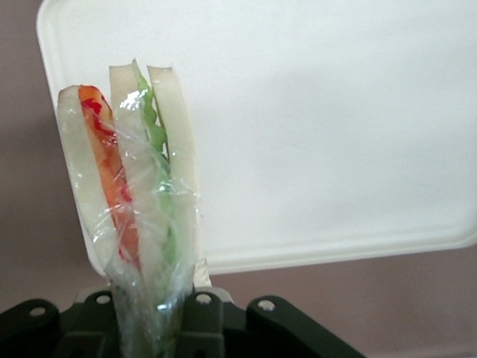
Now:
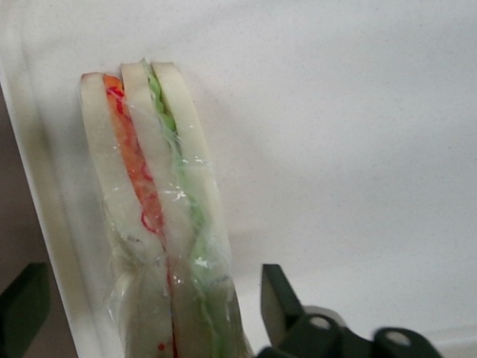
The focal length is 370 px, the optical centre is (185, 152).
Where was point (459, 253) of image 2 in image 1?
[342, 182]
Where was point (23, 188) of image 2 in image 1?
[52, 126]
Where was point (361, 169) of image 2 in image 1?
[272, 120]
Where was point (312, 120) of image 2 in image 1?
[238, 86]
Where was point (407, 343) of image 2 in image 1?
on the gripper
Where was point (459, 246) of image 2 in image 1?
[342, 176]
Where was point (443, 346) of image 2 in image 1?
[334, 248]
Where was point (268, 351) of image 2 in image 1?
on the gripper
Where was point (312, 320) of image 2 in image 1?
on the gripper
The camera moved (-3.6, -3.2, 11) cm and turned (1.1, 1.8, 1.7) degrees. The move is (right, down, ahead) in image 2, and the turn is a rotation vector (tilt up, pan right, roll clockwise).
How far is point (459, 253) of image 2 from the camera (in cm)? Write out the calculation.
Match in image 1: (342, 182)
Lens distortion: small
With the camera's turn undone = (342, 182) rotated by (-1.1, -1.8, -1.7) degrees = (330, 184)
Disparity in x = 330 - 459 = -129 px
Pixels from centre = 330 - 185 = 145 px
Depth = (focal length * move right - pixels from centre * move ahead) / disparity = (370 * (-3.6) - 145 * 11) / (-129) = (-1332 - 1595) / (-129) = -2927 / (-129) = 22.7 cm
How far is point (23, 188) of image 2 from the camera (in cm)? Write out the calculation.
Match in image 1: (52, 126)
Lens distortion: small
With the camera's turn undone = (52, 126) rotated by (-1.1, -1.8, -1.7) degrees = (38, 137)
Disparity in y = 137 - 188 = -51 px
Pixels from centre = 137 - 152 = -15 px
Depth = (focal length * move down - pixels from centre * move ahead) / disparity = (370 * (-3.2) - (-15) * 11) / (-51) = (-1184 - (-165)) / (-51) = -1019 / (-51) = 20.0 cm
